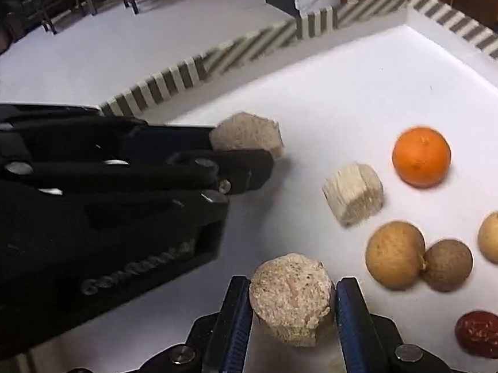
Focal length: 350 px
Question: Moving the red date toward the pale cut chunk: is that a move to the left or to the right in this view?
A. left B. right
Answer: A

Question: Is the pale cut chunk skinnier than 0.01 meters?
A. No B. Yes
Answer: A

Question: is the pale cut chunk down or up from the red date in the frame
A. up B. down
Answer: A

